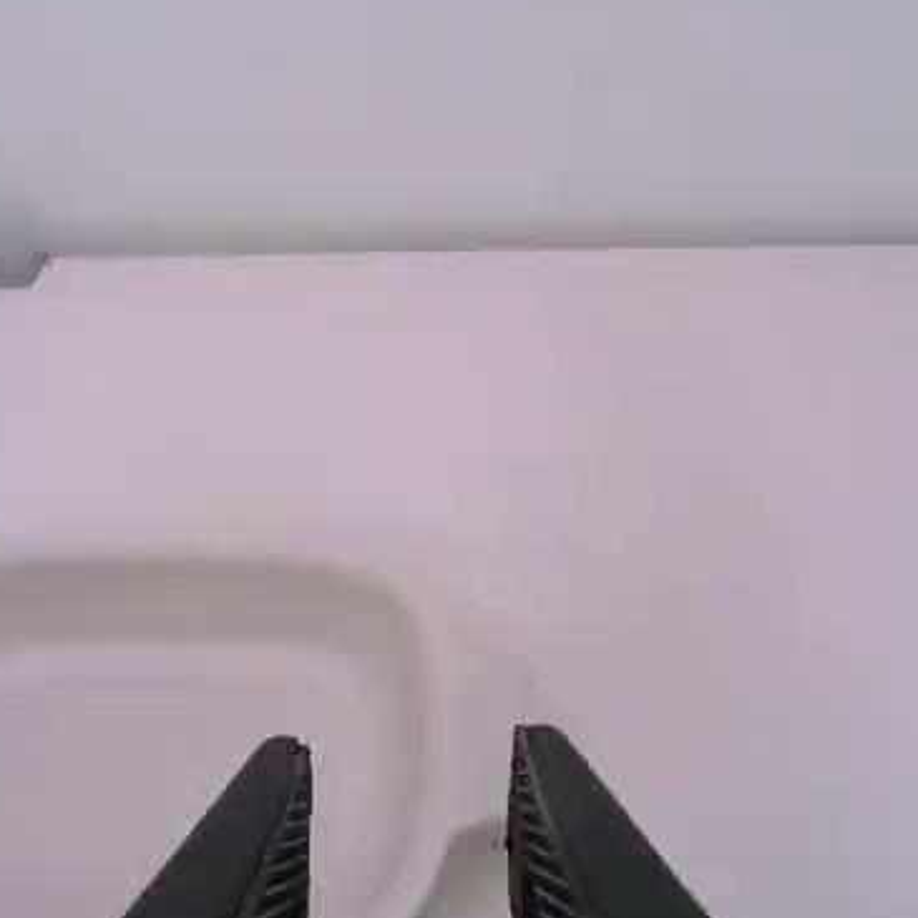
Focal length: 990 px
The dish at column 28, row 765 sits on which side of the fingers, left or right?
left
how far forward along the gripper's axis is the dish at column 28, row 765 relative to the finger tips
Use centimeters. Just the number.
15.3
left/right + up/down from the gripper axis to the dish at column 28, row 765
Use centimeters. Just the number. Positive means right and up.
-11.8, -15.2
